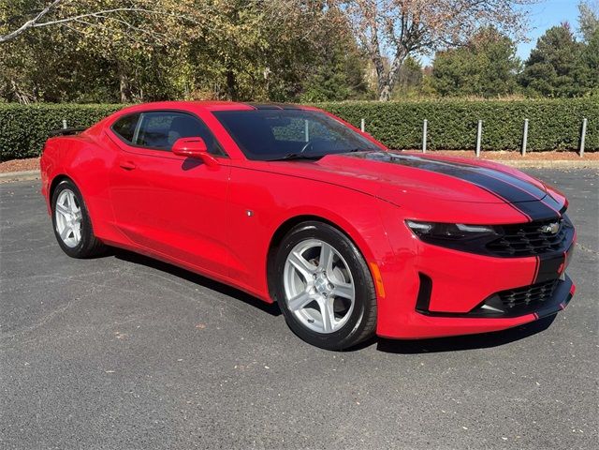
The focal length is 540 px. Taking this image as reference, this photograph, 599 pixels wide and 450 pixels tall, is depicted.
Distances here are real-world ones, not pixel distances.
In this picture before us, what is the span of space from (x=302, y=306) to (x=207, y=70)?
2191cm

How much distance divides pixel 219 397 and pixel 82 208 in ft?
9.59

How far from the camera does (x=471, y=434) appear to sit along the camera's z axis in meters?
2.44

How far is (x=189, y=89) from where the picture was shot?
2675cm

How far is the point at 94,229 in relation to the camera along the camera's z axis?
16.1ft

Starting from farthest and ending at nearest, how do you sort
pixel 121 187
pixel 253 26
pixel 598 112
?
pixel 253 26
pixel 598 112
pixel 121 187

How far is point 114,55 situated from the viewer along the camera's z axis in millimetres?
18047

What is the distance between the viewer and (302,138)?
13.7 feet

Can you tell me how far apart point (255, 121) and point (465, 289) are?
2.09 metres

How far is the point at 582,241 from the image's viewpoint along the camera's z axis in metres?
5.94

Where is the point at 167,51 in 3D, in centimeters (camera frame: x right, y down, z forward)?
(-411, -539, 1684)

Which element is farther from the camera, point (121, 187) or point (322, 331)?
point (121, 187)

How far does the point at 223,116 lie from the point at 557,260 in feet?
8.11

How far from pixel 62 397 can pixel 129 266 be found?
2.31 metres

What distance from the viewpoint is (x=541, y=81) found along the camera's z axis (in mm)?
61344

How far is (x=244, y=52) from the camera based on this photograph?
2219 cm

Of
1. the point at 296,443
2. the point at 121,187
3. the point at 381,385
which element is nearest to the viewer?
the point at 296,443

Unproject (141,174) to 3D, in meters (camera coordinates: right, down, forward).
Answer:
(-1.24, -0.40, 4.28)

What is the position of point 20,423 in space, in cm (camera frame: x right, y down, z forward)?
(-131, 93, 254)

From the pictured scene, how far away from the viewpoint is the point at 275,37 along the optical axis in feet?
73.7

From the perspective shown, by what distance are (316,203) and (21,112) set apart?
1287cm

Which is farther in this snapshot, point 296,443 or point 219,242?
point 219,242

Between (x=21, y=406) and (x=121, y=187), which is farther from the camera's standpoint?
(x=121, y=187)
